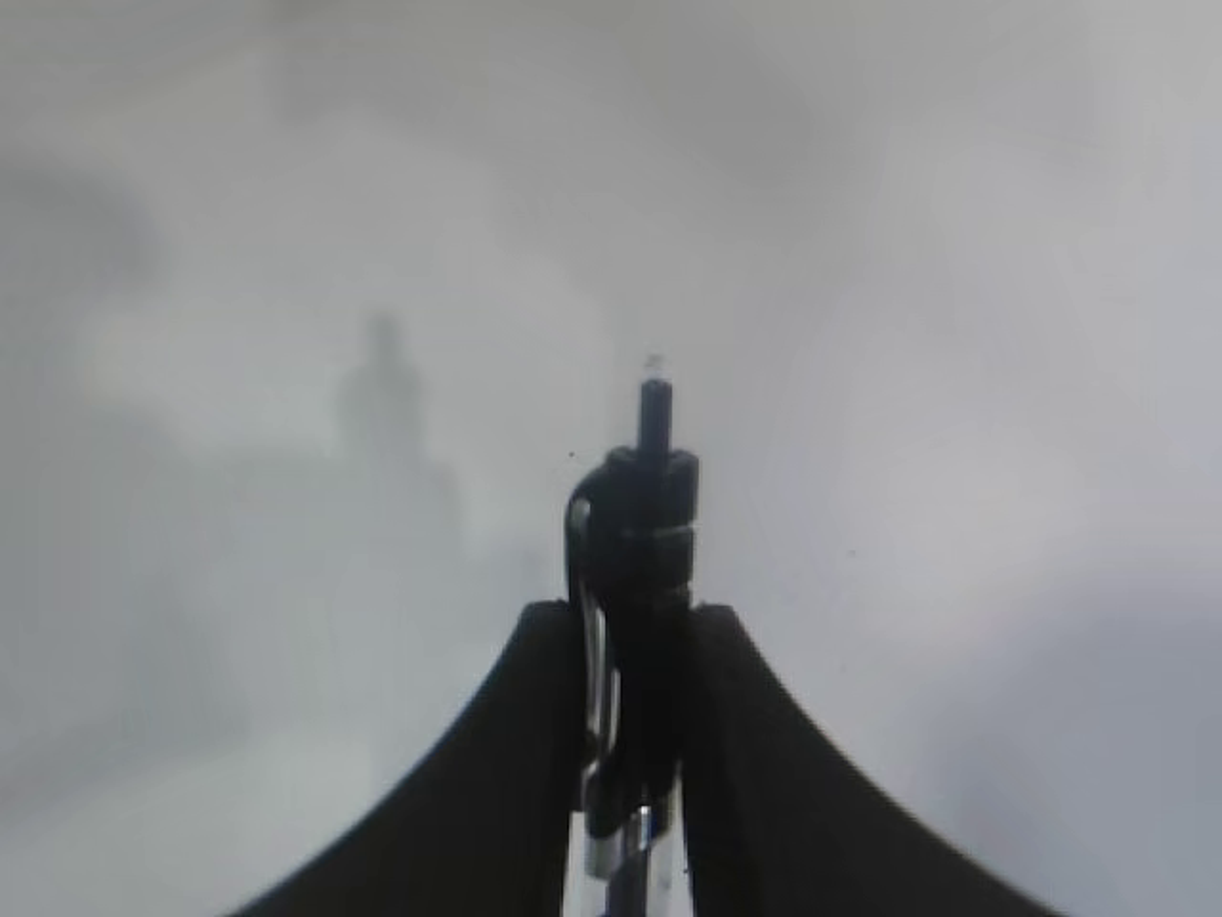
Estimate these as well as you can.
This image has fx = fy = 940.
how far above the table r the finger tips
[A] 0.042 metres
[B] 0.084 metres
B
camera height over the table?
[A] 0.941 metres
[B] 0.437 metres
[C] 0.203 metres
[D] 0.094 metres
C
